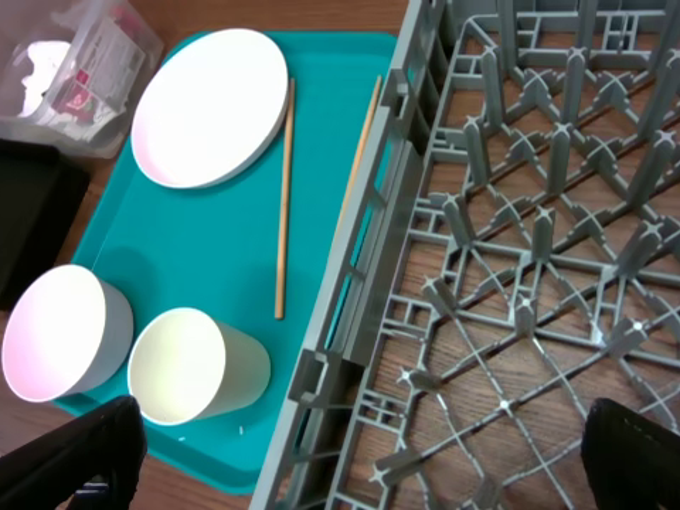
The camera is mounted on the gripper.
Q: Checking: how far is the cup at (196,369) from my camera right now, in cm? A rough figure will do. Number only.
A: 30
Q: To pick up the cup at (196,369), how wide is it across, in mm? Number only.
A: 96
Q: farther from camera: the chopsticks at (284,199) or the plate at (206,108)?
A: plate
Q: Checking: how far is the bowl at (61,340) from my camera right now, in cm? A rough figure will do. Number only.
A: 43
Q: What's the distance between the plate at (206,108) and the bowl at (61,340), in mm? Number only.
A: 272
